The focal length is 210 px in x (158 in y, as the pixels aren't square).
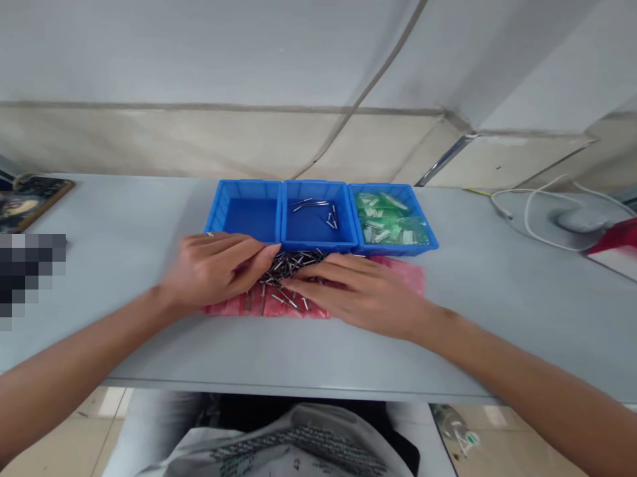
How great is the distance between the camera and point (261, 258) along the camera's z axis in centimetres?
18.3

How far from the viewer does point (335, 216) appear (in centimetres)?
34.7

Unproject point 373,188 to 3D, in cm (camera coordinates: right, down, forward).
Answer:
(8.4, -10.7, 35.1)

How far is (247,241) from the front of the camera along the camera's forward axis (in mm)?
180

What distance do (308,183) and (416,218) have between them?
0.167 meters

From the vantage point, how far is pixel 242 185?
31.7 cm

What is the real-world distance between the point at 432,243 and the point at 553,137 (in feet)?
0.936

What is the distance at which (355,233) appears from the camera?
11.11 inches

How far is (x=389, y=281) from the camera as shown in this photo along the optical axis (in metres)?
0.217

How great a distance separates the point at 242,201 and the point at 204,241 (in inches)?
7.99

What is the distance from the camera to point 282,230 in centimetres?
26.5

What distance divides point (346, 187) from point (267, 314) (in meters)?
0.258

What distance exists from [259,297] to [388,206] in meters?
0.239

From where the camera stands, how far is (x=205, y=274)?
0.152 m

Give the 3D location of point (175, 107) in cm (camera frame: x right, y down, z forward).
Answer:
(-22.6, -27.8, 29.6)

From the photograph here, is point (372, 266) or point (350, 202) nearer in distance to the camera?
point (372, 266)

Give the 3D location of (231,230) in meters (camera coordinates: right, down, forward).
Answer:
(-0.138, -0.018, 0.312)

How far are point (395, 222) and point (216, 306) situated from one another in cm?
27.0

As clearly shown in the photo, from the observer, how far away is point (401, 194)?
36.6 cm
